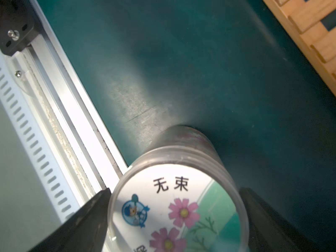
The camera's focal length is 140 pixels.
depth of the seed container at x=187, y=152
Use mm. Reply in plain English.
Close to 88 mm.
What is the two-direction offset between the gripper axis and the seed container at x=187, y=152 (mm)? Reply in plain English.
9 mm to the right and 31 mm up in the tool frame.
